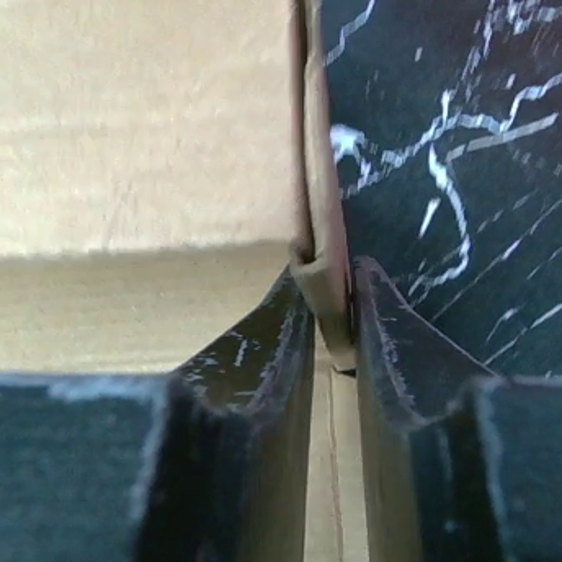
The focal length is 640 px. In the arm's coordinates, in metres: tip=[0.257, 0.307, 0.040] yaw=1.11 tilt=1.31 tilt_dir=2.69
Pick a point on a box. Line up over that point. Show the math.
Box: at (59, 164)
Where the gripper would land: (335, 278)
Offset right in the image ≈ -0.040 m
Offset up in the image ≈ 0.001 m
Image right, in the arm's axes = (cos(yaw), sin(yaw)) = (cos(1.11), sin(1.11)) = (0.445, 0.896)
Image up, in the arm's axes = (-sin(yaw), cos(yaw)) = (-0.896, 0.445)
Move = offset right × image right + offset up × image up = -0.040 × (0.445, 0.896) + 0.001 × (-0.896, 0.445) = (-0.019, -0.035) m
Target = tip + move = (0.257, 0.307) + (-0.019, -0.035) = (0.238, 0.272) m
Distance to move = √((-0.019)² + (-0.035)²) = 0.040 m
Already lined up (within 0.02 m)? 0.040 ≥ 0.02, so no
